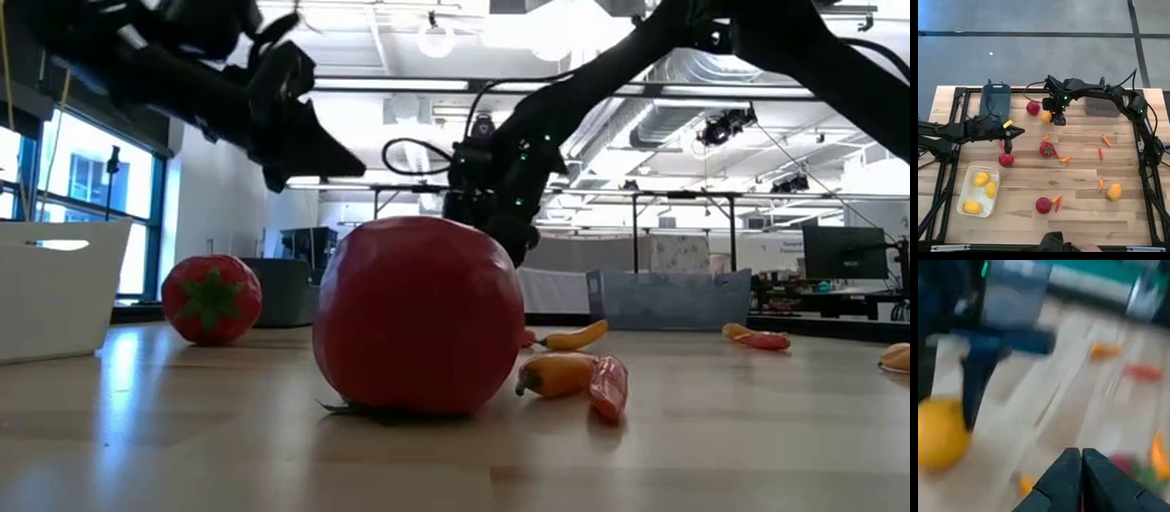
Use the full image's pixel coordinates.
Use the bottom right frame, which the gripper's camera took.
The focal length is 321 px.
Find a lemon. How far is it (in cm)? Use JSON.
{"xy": [937, 434], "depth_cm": 26.0}
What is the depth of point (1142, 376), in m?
0.46
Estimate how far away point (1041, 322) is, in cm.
54.4
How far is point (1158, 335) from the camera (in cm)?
57.7
